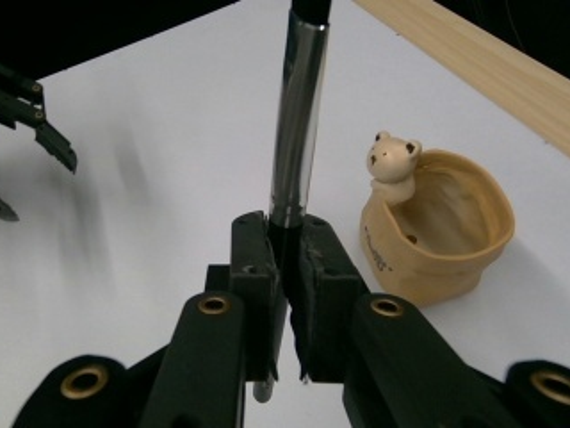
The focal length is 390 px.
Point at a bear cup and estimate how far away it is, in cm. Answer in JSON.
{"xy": [439, 236], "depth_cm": 27.0}
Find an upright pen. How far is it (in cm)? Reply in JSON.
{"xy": [298, 115], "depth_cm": 8.0}
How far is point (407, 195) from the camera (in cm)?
22.3
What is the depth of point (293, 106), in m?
0.079
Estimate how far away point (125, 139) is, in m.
0.419
